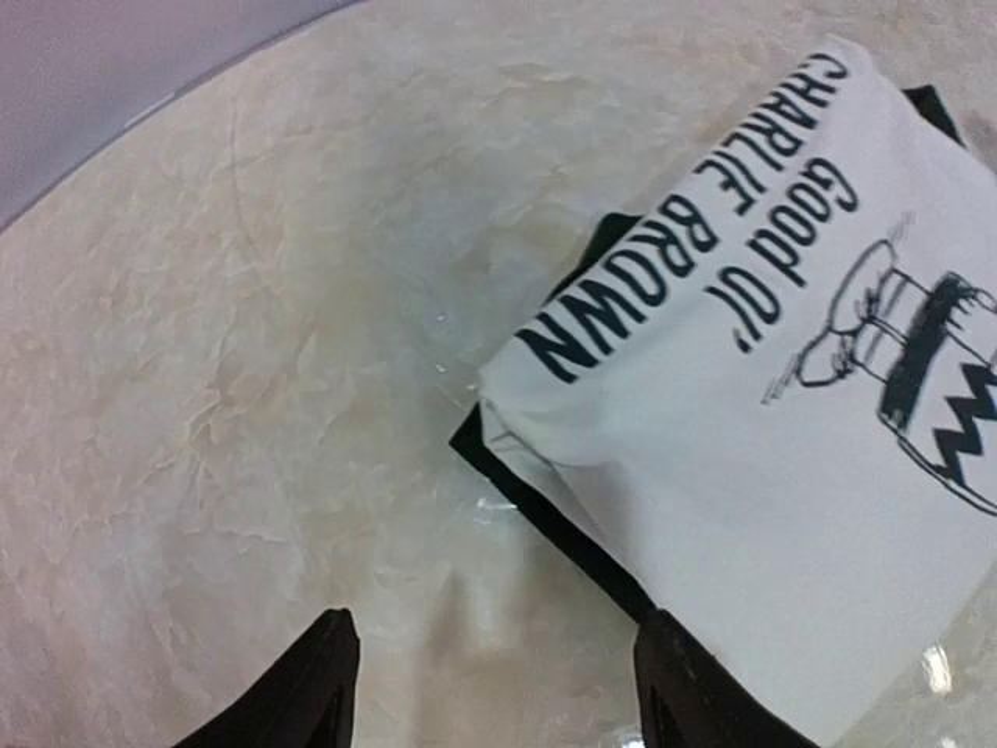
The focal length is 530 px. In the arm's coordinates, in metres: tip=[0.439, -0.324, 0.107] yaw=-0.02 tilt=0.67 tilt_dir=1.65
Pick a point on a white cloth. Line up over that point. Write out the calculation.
White cloth: pixel (753, 401)
Going straight down, the gripper lands at: (517, 564)
Offset right in the image ~ 0.082 m
Offset up in the image ~ 0.056 m
Image right, in the arm's axes = (cos(yaw), sin(yaw)) = (cos(-0.02), sin(-0.02)) = (1.000, -0.020)
Image up, in the arm's axes = (-sin(yaw), cos(yaw)) = (0.020, 1.000)
Move = offset right * image right + offset up * image up = 0.082 * (1.000, -0.020) + 0.056 * (0.020, 1.000) = (0.083, 0.054) m
Target = tip + move = (0.439, -0.324) + (0.083, 0.054) = (0.522, -0.270) m
Length of the move = sqrt(0.083**2 + 0.054**2) = 0.099 m
Lined up before the move (within 0.02 m)? 0.099 >= 0.02, so no
